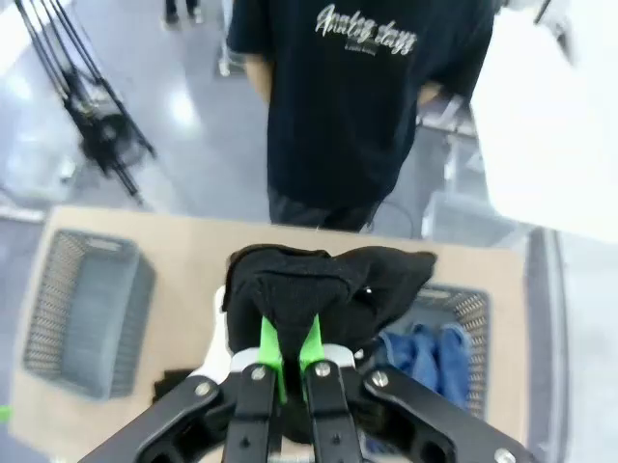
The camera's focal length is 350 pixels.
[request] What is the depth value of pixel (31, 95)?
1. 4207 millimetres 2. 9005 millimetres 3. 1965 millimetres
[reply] 3
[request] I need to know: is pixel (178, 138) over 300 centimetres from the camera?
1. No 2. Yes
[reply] 1
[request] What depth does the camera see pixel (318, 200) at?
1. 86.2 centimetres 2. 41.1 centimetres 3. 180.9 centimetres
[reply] 1
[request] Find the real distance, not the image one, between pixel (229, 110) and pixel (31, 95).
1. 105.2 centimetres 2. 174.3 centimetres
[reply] 2
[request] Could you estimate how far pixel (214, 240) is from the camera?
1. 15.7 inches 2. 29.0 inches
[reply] 2
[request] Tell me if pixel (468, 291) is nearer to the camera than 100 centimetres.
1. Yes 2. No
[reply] 1
